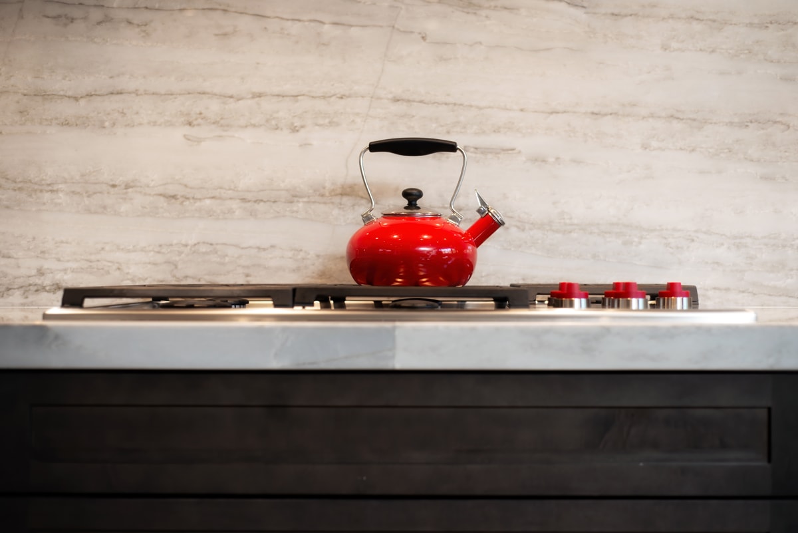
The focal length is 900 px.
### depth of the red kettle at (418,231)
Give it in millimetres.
1211 millimetres

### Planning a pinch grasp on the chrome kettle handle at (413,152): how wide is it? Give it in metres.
0.155 metres

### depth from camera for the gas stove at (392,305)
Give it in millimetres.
1152 millimetres

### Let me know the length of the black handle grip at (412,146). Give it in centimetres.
12.9 centimetres

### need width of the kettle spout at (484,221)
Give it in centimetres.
3.9 centimetres

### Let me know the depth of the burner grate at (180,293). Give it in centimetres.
110.2 centimetres

